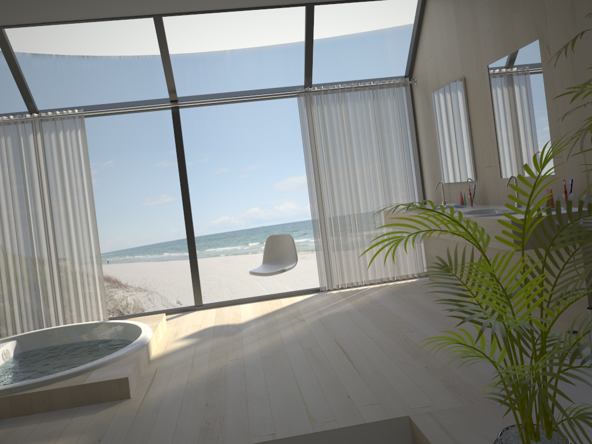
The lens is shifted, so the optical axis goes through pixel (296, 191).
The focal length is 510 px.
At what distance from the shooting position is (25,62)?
1347 centimetres

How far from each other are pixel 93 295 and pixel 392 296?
9.37 ft

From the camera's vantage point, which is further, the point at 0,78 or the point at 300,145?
the point at 300,145

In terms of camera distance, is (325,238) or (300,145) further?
(300,145)

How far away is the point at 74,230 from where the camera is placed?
195 inches

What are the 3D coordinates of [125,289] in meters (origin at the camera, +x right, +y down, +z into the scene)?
(-4.84, 2.79, 14.50)

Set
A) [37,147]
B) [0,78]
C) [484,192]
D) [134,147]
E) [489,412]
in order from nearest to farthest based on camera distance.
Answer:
1. [489,412]
2. [484,192]
3. [37,147]
4. [0,78]
5. [134,147]

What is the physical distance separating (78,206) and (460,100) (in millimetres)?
3668

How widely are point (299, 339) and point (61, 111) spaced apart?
3.15 meters

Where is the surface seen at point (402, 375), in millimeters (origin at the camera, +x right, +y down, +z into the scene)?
(585, 1011, 2808)

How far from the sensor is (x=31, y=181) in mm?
4875

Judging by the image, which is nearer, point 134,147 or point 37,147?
point 37,147

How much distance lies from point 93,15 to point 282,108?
11.3 metres

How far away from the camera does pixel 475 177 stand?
4.26m

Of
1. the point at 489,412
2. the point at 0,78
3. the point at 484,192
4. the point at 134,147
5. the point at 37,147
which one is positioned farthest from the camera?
the point at 134,147

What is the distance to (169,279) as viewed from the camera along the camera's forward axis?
49.1ft

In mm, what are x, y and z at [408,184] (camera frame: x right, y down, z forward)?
(1178, -75, 5364)

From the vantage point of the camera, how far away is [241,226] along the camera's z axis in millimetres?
15439

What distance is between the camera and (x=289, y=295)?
526 cm

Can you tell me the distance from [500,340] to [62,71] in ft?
45.7

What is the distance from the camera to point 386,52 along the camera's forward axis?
49.8 ft

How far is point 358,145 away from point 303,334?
2.18 meters

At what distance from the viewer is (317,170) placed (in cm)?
520
